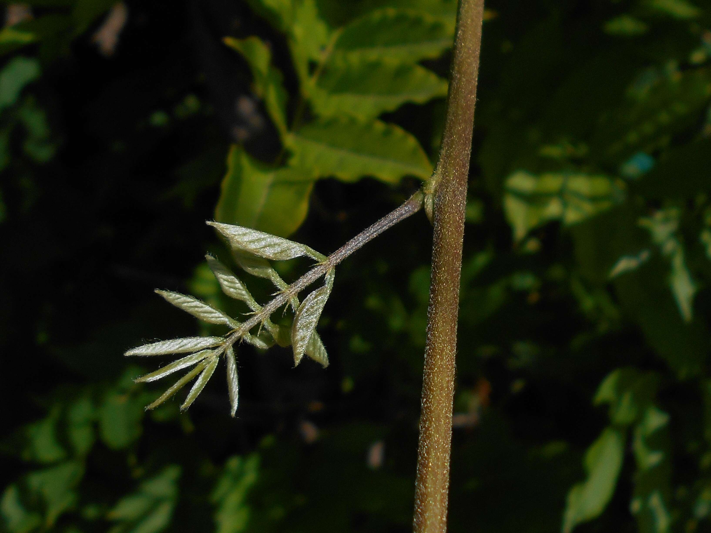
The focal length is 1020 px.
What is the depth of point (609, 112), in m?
0.349
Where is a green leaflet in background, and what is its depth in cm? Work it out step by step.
Location: (359, 150)
Edge pixels: (288, 141), (429, 161)
Size in pixels = √((429 - 288)² + (161 - 141)²) = 142 px
Actual size ≈ 4.2 cm
Distance from the camera = focal length · actual size / size in pixels = 1020 · 4.2 / 142 = 30.2 cm
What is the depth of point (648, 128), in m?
0.343
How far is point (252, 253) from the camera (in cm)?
21.4
